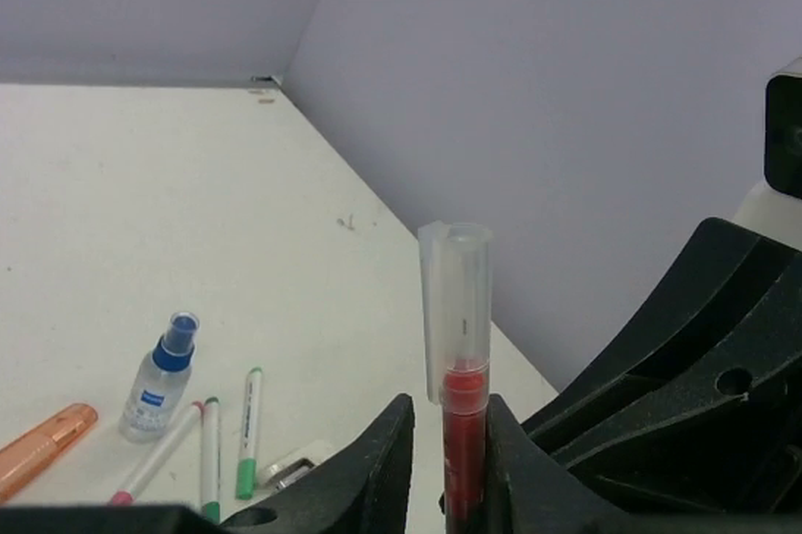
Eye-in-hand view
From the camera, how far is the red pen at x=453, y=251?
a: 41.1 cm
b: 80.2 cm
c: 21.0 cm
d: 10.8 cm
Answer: d
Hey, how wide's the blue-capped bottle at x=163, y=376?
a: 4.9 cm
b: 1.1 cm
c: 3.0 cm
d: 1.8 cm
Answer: c
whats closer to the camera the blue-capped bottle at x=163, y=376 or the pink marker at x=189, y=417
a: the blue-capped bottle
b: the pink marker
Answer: a
